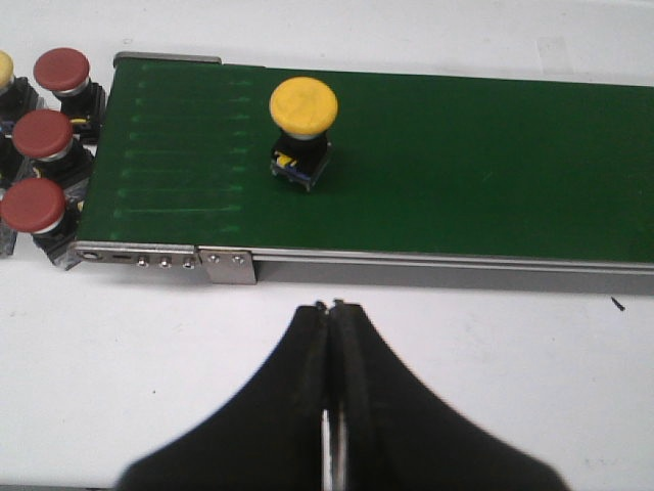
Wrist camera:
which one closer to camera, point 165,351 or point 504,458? Point 504,458.
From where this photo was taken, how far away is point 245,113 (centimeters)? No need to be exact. Approximately 36 centimetres.
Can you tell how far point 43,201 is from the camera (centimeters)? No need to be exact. Approximately 32 centimetres.
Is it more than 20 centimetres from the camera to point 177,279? Yep.
